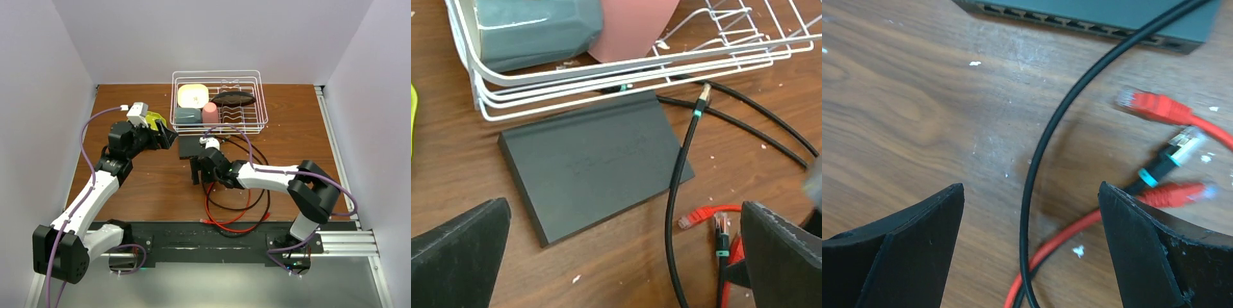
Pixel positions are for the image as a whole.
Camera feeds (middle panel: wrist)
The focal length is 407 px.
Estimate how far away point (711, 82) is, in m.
0.485
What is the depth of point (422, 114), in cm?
32.9
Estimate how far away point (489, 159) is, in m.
0.341
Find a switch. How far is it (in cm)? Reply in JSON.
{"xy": [592, 164], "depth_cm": 35.5}
